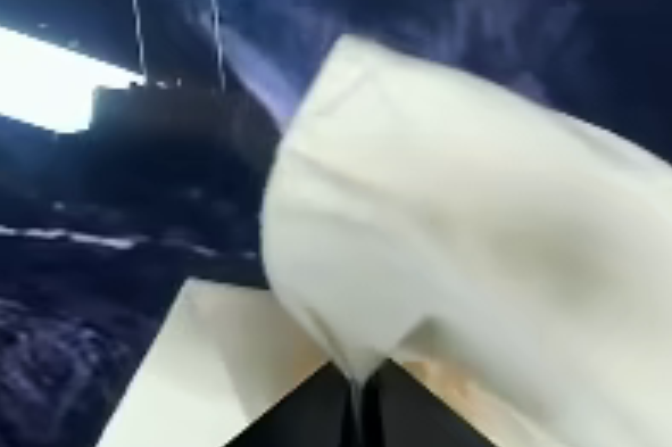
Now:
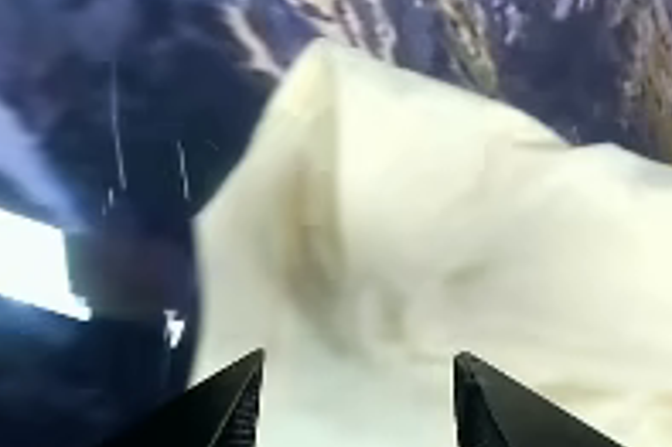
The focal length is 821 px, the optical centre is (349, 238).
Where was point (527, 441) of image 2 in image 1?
on the gripper
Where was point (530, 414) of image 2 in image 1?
on the gripper
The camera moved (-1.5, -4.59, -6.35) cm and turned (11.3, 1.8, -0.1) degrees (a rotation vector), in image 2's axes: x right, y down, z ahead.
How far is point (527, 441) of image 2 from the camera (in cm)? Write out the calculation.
In image 1: it moves with the camera, so can't triangulate
Depth by eye ≈ 12.6 cm
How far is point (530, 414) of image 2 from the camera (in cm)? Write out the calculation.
In image 1: it moves with the camera, so can't triangulate
Depth by eye ≈ 13.4 cm
